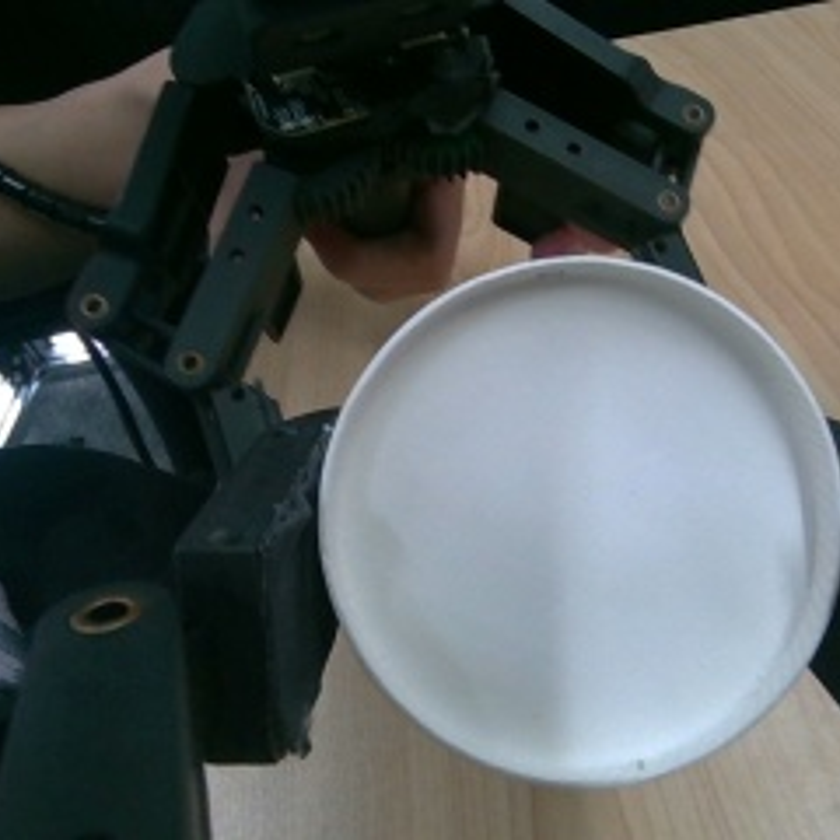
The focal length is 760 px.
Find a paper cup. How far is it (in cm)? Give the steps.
Location: (586, 502)
Opposite edges: (582, 257), (582, 782)
Size in the image = 782 - 257 = 525 px
Actual size ≈ 5.4 cm
Distance from the camera = focal length · actual size / size in the image = 760 · 5.4 / 525 = 7.8 cm
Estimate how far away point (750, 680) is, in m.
0.08
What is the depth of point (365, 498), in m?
0.08
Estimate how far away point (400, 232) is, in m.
0.20
